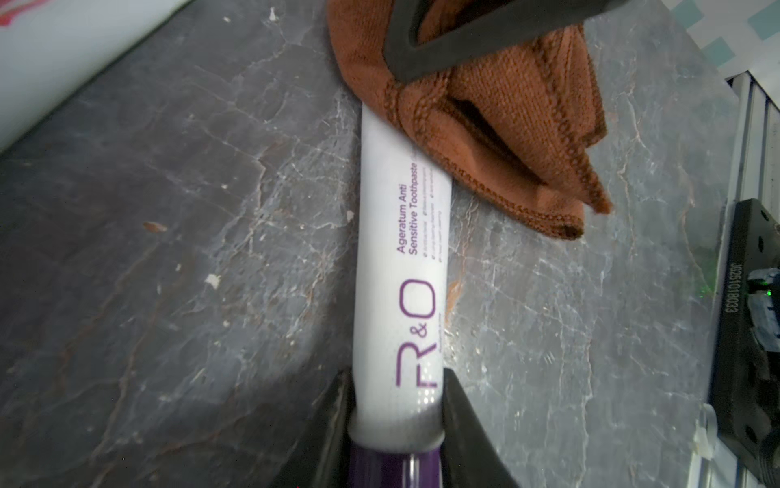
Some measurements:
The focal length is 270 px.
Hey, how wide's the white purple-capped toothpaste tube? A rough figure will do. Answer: 3cm
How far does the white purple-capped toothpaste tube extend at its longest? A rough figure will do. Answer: 10cm
